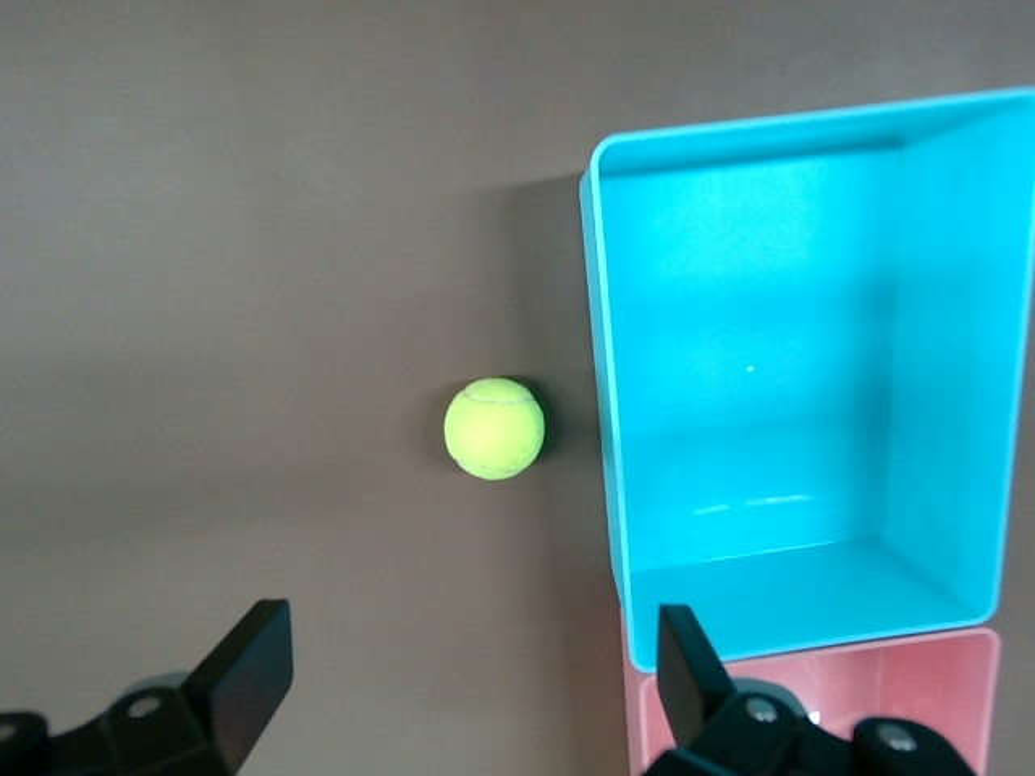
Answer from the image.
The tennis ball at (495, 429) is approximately 65 millimetres in width.
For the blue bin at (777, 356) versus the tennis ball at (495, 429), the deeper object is the blue bin.
